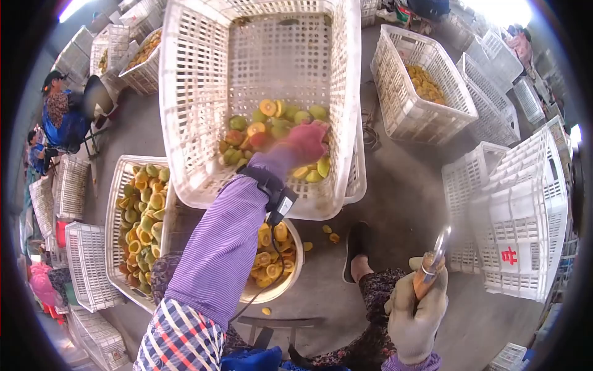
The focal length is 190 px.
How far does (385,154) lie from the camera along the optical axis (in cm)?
74.6

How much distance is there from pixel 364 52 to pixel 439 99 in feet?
1.602

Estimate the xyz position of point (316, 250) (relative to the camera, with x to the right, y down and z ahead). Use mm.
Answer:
(77, 235, 689)

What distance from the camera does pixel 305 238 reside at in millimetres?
696

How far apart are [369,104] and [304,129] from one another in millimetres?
584

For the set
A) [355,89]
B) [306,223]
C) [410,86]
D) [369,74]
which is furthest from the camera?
[369,74]

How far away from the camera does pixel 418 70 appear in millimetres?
695

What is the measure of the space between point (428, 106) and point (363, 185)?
39.1 cm

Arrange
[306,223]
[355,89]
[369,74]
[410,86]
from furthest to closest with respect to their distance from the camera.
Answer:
[369,74] → [306,223] → [410,86] → [355,89]

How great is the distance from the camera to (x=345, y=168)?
30.4cm

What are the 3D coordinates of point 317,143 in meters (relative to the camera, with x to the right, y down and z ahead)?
(0.045, -0.091, 0.382)

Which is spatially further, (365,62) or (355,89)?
(365,62)

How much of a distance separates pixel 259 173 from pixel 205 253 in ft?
0.485

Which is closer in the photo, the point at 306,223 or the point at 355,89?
the point at 355,89

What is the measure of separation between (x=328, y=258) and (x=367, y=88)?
2.598 ft

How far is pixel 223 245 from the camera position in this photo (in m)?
0.196

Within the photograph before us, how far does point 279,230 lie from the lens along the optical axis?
0.474 metres

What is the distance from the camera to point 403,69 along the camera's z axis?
489 millimetres

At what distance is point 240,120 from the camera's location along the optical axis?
54.0 cm

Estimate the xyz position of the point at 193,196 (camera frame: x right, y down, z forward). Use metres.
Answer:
(-0.229, 0.019, 0.379)

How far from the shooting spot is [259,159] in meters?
0.310

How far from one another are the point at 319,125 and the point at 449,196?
681mm
